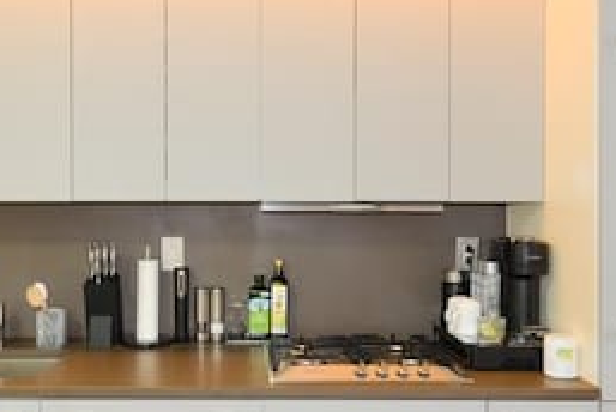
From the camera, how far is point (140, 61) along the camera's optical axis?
11.1 feet

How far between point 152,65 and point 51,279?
816 millimetres

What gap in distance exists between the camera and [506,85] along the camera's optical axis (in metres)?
3.45

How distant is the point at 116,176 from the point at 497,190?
113cm

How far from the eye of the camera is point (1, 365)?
346 centimetres

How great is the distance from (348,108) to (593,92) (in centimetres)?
72

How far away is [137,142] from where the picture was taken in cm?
337

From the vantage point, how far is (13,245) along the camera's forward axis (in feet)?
12.1

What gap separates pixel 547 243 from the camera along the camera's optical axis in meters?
3.41

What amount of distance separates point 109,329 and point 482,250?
1.23m

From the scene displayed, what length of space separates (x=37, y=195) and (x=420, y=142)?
1.15 m

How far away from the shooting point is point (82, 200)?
3368 mm

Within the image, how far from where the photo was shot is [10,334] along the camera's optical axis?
12.0 feet

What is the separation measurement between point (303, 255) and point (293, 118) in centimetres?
53

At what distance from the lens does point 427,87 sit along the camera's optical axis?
3.45 metres

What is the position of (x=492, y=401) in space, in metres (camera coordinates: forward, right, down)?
(2.95, 0.47, 0.50)

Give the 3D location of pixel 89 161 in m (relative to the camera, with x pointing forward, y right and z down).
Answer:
(3.36, -0.65, -0.13)

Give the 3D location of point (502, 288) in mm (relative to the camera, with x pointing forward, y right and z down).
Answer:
(3475, 575, 250)

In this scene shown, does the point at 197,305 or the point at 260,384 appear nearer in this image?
the point at 260,384
